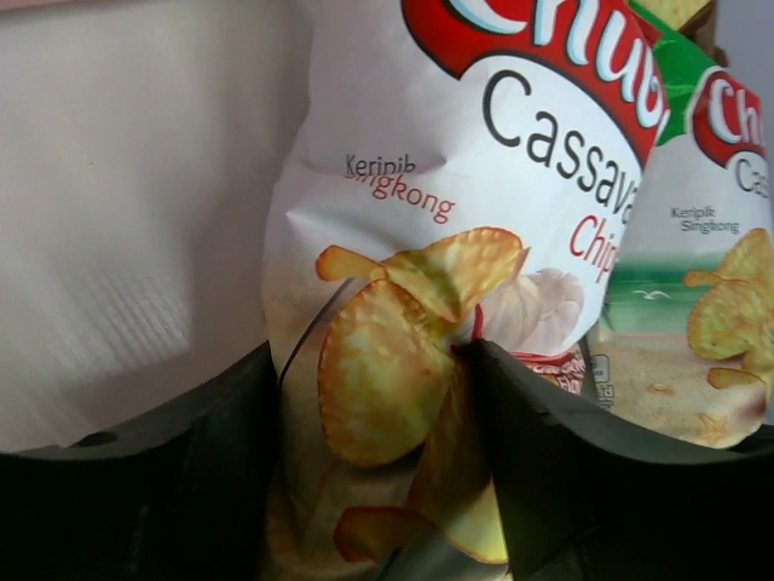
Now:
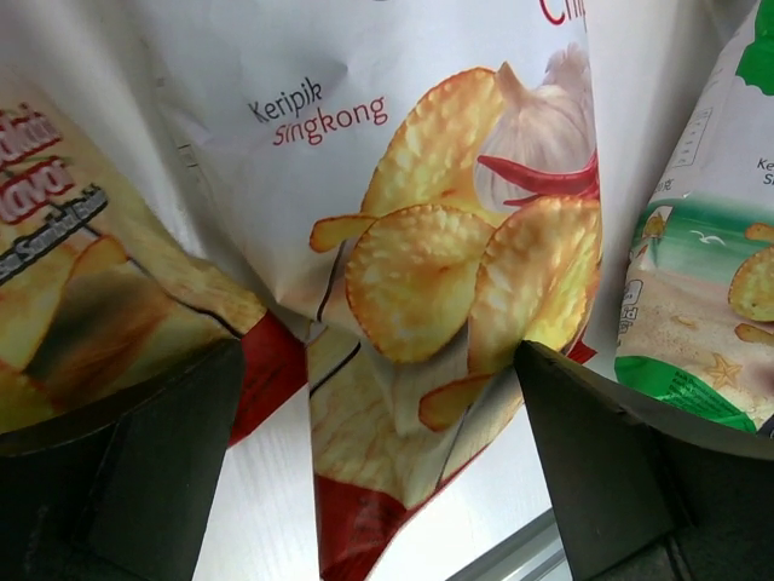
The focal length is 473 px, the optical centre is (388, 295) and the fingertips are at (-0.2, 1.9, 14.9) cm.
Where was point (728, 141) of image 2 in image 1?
[637, 196]
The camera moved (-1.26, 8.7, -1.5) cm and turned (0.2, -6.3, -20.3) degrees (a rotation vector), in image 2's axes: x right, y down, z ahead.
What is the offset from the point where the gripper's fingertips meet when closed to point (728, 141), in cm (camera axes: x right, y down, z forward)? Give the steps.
Same point in image 1: (637, 196)
Lens distortion: small
Corrected for the turn = (637, 196) rotated by (-0.2, 6.3, 20.3) degrees = (727, 299)
Parallax in y = 299 - 141 = 158 px
Pixels from centre = 299 - 295 = 4 px
Depth = (focal length * move down - pixels from centre * move ahead) / parallax = (473 * 8.7 - 4 * (-1.5)) / 158 = (4115.1 - (-6)) / 158 = 4121.1 / 158 = 26.1 cm
Right of the camera: about 19.0 cm
Down from the camera: about -8.6 cm
Offset = (right, down, depth) - fingertips = (19.0, -8.6, 26.1) - (-0.2, 1.9, 14.9) = (19.2, -10.5, 11.2) cm
Would closing now pinch that exact spot? no
